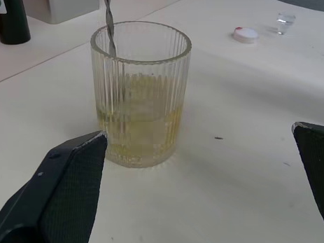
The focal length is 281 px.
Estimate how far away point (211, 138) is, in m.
0.26
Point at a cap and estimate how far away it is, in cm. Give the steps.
Pixel: (245, 34)
Edges: (231, 35), (257, 35)
Size in the image = 257 − 231 = 26 px
Physical size ≈ 4.1 cm
Distance from the camera = focal length × physical size / size in the image = 281 × 4.1 / 26 = 44.3 cm
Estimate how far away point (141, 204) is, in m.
0.20
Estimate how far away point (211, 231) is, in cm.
18.5
